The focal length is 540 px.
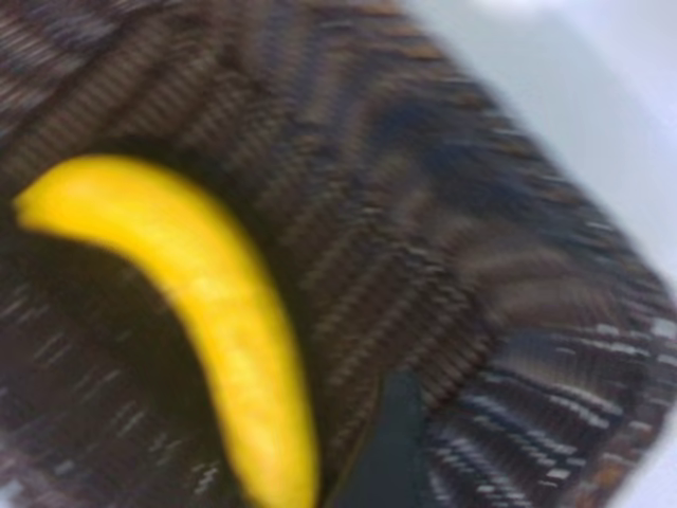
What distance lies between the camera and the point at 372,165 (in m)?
0.271

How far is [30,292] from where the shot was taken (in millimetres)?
259

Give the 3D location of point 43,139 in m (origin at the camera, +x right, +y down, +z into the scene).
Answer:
(-0.142, -0.049, 0.262)

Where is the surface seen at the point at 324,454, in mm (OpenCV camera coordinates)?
(-9, 105, 270)

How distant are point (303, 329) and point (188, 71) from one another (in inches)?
5.49

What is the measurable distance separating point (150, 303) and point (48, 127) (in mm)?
97

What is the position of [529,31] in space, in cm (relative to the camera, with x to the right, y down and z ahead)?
(9.9, -11.1, 28.8)

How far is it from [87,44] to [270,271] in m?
0.140

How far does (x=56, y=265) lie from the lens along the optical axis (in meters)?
0.261

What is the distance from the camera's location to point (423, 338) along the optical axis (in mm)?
275

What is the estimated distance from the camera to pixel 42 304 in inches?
10.22

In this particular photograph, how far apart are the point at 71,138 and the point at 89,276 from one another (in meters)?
0.067

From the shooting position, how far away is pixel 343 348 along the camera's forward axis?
0.272 metres

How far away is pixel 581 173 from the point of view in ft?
0.940

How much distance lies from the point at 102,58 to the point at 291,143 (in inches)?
3.92

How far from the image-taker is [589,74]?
0.951ft

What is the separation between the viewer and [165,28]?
267 mm

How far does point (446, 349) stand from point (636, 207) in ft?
0.411
